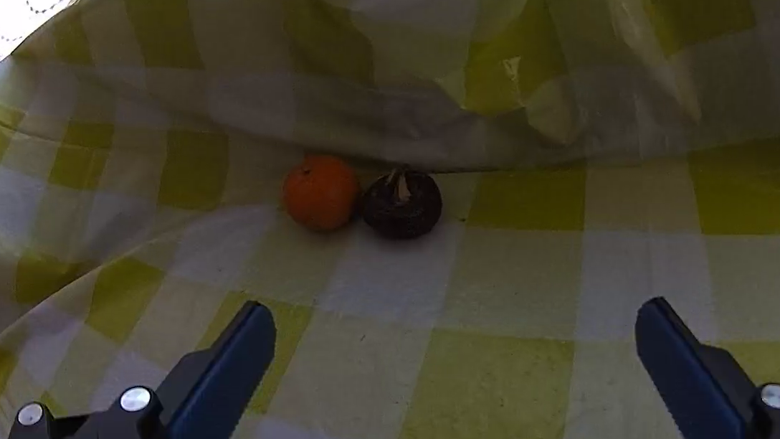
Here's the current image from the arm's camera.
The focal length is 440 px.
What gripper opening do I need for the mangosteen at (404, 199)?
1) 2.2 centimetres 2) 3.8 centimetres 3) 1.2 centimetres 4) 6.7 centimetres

2

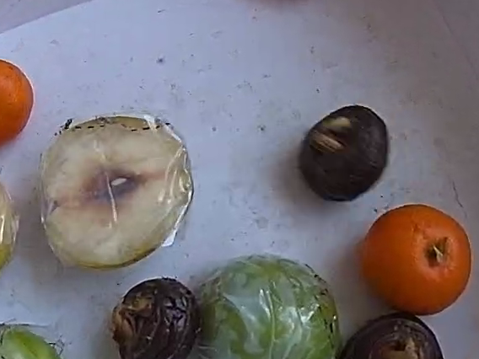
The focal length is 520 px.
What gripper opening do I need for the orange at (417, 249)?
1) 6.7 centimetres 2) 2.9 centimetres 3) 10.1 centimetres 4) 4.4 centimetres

4

